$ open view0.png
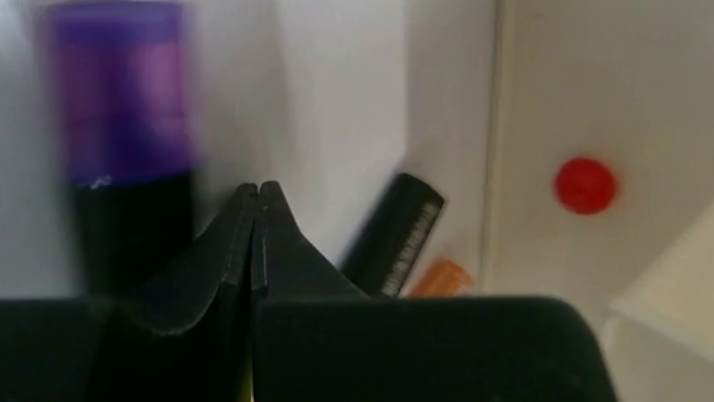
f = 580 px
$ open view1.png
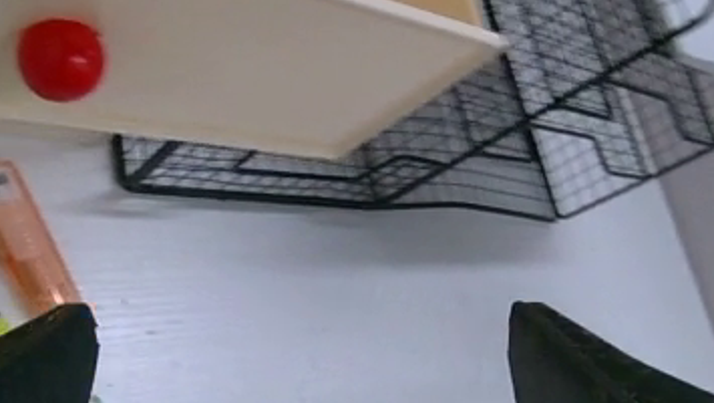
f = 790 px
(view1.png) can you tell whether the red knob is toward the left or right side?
left
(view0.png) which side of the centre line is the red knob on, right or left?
right
